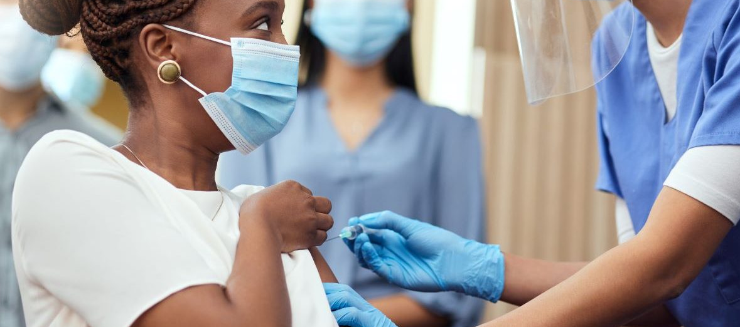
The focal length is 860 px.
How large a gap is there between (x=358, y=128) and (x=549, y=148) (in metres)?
1.25

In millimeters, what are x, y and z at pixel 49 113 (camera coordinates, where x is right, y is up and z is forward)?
(-858, 135, 2357)

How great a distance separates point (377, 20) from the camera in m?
2.36

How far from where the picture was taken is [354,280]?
203 centimetres

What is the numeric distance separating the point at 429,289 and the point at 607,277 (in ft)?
1.27

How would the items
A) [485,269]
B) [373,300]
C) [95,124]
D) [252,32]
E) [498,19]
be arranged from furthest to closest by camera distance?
1. [498,19]
2. [95,124]
3. [373,300]
4. [485,269]
5. [252,32]

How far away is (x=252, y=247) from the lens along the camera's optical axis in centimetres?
98

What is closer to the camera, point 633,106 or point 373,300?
point 633,106

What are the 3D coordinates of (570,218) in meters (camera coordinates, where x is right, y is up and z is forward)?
(0.78, -0.21, 3.30)

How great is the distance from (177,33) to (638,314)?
28.5 inches

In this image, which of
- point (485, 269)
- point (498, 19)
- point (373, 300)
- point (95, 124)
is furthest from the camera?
point (498, 19)

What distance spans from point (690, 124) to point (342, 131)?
1.14 meters

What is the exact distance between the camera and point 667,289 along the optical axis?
3.76 feet

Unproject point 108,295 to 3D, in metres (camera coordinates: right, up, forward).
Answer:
(-0.27, -0.13, 0.89)

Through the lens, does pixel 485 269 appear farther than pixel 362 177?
No

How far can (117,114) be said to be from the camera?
341cm

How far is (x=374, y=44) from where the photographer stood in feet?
7.79

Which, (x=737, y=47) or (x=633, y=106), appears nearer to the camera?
(x=737, y=47)

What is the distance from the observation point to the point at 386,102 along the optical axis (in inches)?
91.7

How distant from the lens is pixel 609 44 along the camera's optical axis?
1447 millimetres

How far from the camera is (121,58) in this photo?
1145 millimetres

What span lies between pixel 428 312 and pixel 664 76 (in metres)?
0.81

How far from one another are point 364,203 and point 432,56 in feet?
4.26
